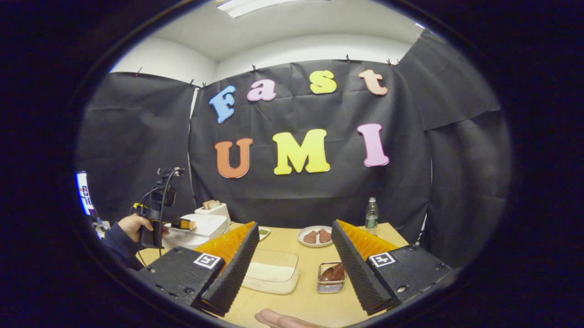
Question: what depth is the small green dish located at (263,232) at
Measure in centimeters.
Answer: 75.0 cm.

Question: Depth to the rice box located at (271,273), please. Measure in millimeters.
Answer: 385 mm.

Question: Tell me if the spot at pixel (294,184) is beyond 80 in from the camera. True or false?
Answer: False.

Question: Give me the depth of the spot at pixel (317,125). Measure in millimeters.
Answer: 934 mm.

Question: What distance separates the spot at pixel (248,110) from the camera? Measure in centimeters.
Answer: 102.7 cm.

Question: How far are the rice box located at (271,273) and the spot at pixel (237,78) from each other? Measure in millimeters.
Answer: 1618 mm.

